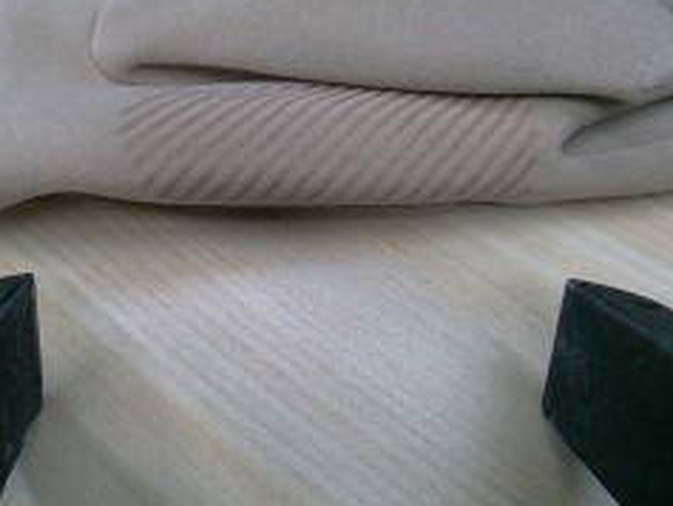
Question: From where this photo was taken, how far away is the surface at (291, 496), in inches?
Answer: 3.8 in

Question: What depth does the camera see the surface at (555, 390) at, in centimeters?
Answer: 9.7 cm

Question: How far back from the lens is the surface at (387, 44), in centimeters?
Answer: 11.2 cm

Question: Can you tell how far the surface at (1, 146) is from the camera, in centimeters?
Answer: 10.2 cm

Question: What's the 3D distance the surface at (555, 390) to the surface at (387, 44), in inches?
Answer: 2.5 in

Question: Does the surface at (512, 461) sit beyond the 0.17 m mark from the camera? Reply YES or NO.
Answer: NO

